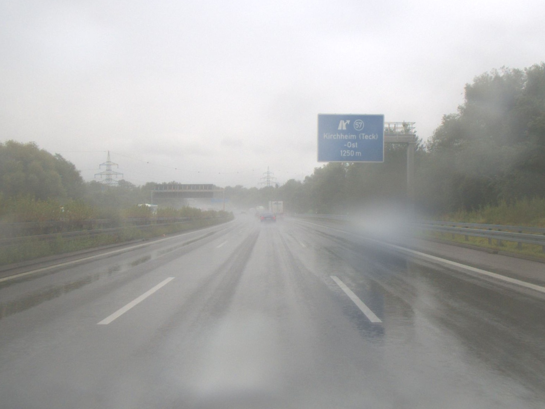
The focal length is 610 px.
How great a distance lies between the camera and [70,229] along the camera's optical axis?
23.9 meters

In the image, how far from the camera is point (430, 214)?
161ft

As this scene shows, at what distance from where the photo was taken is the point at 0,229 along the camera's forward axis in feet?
56.4

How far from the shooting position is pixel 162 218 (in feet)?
147

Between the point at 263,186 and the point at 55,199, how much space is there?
2891 centimetres

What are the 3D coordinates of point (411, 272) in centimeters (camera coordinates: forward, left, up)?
(4944, -1136, -530)

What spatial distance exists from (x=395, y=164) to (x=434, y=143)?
3.53 meters

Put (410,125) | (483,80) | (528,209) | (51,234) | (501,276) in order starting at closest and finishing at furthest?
(501,276), (51,234), (528,209), (410,125), (483,80)

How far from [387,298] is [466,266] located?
33.4 meters

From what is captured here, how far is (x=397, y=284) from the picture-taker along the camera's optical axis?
4947 centimetres

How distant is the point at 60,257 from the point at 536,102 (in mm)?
44513

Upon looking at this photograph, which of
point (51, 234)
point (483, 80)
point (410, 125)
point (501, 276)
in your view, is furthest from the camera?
point (483, 80)

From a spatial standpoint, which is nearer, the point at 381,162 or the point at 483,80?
the point at 381,162

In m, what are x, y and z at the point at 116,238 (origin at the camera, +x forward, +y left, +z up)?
(28.56, 7.30, -1.53)

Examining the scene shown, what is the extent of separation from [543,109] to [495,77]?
17.8 feet

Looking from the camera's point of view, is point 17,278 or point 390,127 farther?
point 390,127

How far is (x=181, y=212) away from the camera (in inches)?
2293

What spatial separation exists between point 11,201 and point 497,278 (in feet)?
48.9

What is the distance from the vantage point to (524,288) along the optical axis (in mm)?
12355

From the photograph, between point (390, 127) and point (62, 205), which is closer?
point (62, 205)

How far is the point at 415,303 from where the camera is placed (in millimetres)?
49075

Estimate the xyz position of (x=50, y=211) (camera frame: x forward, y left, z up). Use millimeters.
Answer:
(21874, 7899, -237)

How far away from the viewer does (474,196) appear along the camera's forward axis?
199 feet
